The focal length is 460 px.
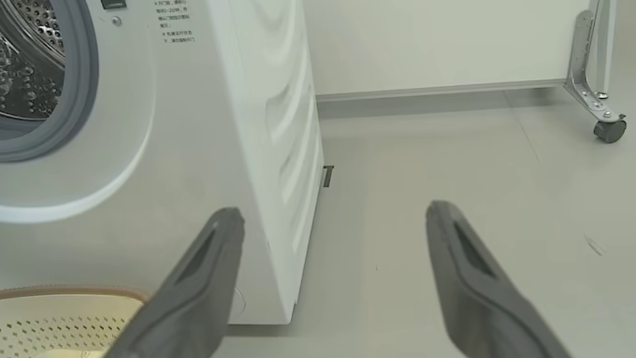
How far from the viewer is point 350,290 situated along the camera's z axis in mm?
711

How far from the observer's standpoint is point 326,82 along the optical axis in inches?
43.03

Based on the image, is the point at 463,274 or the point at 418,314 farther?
the point at 418,314

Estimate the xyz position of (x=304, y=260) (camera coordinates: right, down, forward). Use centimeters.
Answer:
(-2.0, 12.9, 74.5)

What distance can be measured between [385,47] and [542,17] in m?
0.344

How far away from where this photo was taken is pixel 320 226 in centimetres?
84.2

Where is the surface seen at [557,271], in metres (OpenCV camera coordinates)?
(0.359, 0.139, 0.686)

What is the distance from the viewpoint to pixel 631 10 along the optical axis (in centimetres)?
158.1

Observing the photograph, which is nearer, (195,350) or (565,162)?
(195,350)

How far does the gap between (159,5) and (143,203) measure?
0.768ft

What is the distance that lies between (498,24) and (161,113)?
81.2 cm

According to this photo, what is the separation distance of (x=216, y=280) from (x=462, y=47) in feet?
3.432

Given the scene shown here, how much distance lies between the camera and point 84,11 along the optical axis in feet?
1.416

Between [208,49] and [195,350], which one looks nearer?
[195,350]

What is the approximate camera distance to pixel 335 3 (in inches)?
38.81

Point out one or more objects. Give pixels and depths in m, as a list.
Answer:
- basket (48, 323): 0.621 m

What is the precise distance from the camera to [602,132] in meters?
0.936

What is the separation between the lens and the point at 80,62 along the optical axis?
1.510 feet
